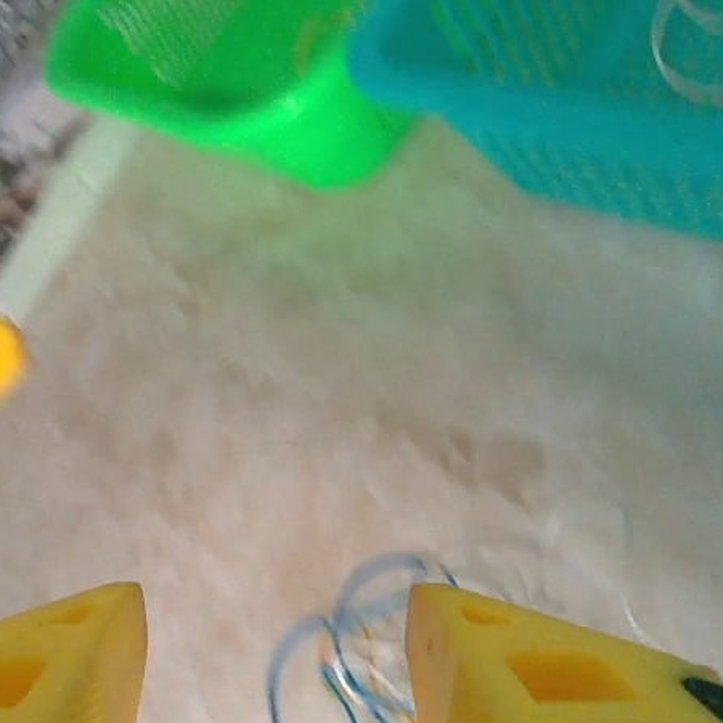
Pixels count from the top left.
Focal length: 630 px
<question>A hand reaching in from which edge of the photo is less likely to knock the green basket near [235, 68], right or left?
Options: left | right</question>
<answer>right</answer>
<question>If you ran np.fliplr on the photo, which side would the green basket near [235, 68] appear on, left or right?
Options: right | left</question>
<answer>right</answer>
